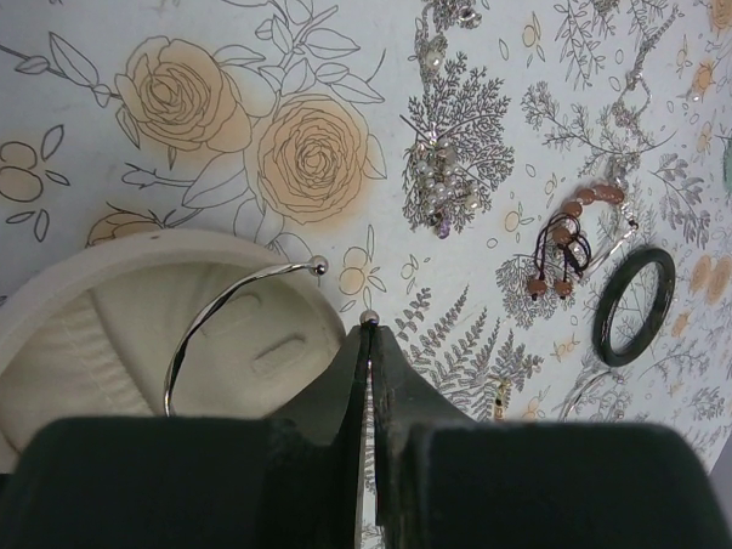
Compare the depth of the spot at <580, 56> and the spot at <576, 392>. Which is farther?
The spot at <576, 392>
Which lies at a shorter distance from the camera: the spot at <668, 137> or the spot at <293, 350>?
The spot at <293, 350>
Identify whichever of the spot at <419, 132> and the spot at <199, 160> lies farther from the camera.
The spot at <419, 132>
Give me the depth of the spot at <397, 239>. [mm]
173 millimeters
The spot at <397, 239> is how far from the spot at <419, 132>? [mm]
38 millimeters
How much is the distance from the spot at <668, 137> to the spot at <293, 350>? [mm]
236 millimeters
